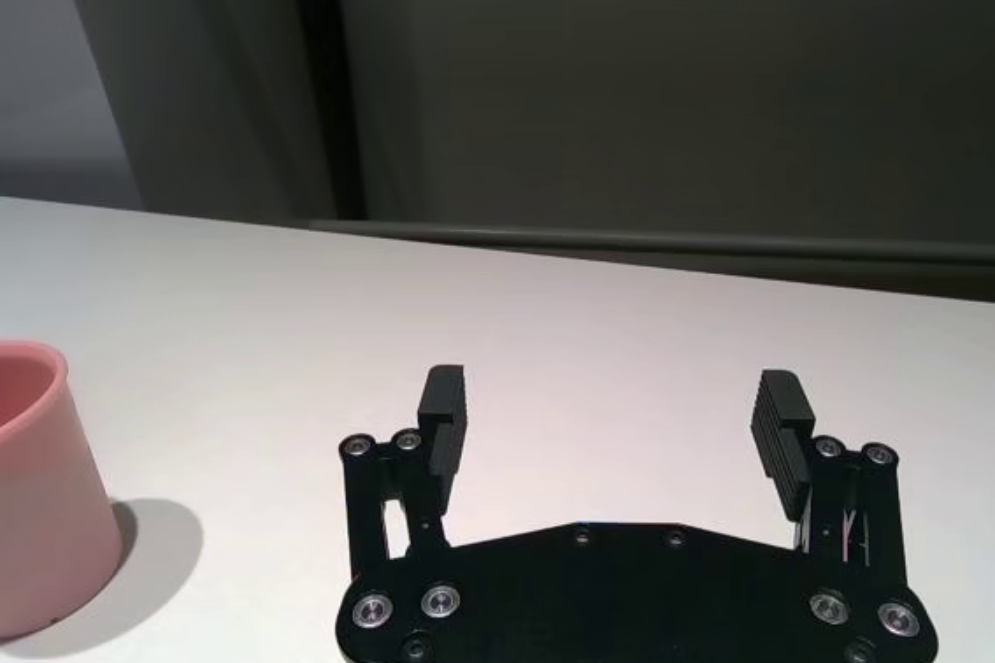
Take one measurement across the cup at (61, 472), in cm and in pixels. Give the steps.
True size ≈ 9.3 cm
Edges: (61, 356), (61, 618)
Size in the image = 618 − 356 = 262 px
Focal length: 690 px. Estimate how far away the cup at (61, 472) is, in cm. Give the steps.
Depth = focal length × true size ÷ size in the image = 690 × 9.3 ÷ 262 = 24.5 cm
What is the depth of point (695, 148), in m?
0.92
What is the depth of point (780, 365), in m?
0.37
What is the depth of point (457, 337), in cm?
39.5
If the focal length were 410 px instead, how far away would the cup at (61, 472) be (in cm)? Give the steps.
Depth = focal length × true size ÷ size in the image = 410 × 9.3 ÷ 262 = 14.6 cm
